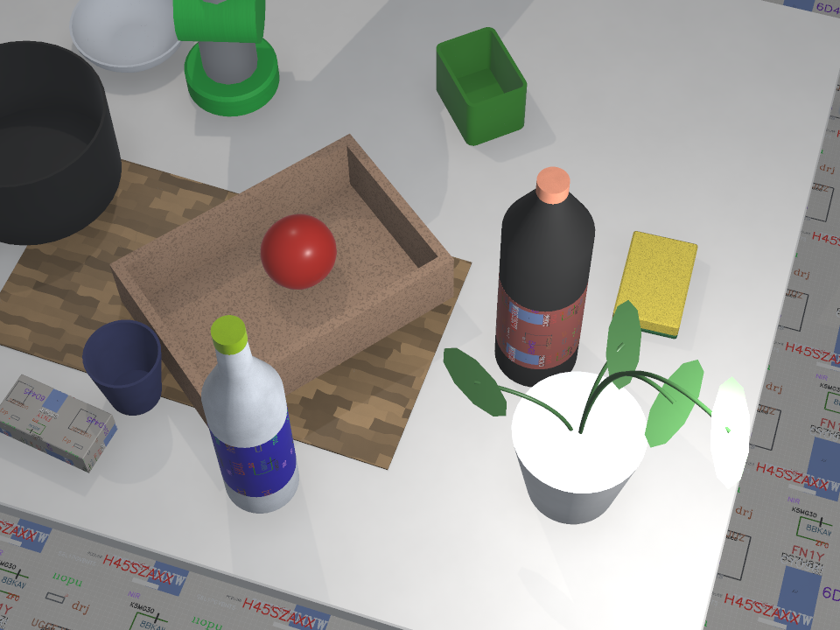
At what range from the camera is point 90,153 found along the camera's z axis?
170.8cm

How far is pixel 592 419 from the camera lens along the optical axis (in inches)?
60.12

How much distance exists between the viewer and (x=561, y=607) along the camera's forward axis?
1553mm

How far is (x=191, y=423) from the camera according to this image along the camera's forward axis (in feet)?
5.449

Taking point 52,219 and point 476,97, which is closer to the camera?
point 52,219

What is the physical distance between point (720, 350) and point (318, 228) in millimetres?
446

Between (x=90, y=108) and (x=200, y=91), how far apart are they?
0.128 m

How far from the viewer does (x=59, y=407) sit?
5.361ft

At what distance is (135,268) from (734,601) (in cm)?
126.7

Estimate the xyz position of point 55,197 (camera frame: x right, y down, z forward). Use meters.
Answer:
(-0.391, -0.126, 1.713)

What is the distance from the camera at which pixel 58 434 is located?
1.618 metres

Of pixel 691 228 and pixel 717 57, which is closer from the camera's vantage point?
pixel 691 228

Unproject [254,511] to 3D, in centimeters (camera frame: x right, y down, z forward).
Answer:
(-16.7, 19.7, 160.4)

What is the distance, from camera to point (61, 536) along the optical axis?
8.528 ft

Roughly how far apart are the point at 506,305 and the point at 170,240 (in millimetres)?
373

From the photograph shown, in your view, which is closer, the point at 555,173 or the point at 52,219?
the point at 555,173

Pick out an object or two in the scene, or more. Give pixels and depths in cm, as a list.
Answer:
- bottle (542, 280): 149.7 cm
- cup (125, 364): 167.7 cm

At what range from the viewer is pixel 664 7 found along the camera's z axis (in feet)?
6.382
